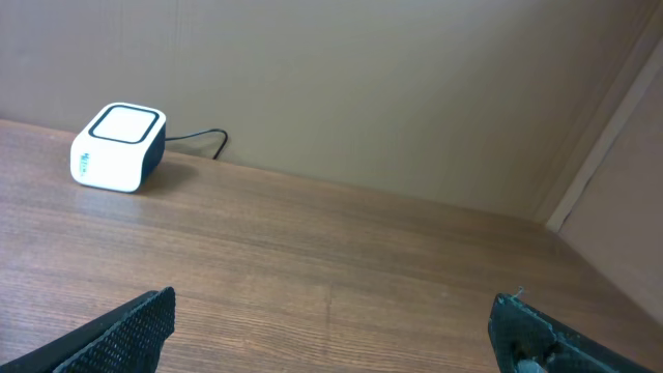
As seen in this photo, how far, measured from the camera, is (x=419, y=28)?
1.781 feet

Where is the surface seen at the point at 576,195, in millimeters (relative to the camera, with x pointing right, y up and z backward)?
(494, -19, -662)

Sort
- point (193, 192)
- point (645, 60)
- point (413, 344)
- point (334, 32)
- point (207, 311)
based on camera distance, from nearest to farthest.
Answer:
point (207, 311) → point (413, 344) → point (193, 192) → point (334, 32) → point (645, 60)

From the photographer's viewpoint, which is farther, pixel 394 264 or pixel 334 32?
pixel 334 32

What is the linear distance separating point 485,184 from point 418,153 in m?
0.159

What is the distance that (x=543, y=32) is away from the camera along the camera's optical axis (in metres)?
0.553

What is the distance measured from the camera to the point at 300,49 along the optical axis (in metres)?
0.549

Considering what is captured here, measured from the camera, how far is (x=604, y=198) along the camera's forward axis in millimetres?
607

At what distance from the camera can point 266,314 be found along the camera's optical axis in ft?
1.074

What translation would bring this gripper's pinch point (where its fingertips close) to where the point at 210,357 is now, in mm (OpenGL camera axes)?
(-96, -107, -179)

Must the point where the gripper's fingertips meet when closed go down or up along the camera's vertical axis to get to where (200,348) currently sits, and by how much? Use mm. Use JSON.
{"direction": "down", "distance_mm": 102}

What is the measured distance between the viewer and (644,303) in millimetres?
505

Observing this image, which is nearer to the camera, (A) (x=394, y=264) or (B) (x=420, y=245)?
(A) (x=394, y=264)

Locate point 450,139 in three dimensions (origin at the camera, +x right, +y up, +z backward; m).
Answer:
(0.228, 0.086, -0.626)

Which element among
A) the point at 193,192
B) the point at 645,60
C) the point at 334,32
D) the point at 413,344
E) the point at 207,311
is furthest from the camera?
the point at 645,60

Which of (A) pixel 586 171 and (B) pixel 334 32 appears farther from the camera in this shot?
(A) pixel 586 171

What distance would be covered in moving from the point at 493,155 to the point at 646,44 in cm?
29.9

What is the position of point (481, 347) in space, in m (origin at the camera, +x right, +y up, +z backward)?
(0.162, -0.172, -0.353)

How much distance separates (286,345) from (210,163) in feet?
1.283

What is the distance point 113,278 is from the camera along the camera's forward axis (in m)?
0.325

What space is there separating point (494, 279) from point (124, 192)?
0.531 meters

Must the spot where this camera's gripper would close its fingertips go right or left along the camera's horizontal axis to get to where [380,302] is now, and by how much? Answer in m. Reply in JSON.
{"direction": "right", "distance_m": 0.060}

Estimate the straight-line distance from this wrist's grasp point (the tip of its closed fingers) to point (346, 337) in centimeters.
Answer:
25.7

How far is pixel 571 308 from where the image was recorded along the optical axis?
1.488 feet

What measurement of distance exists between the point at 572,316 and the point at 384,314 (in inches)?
10.70

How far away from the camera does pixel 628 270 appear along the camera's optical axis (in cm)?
54.2

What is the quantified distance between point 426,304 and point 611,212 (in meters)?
0.442
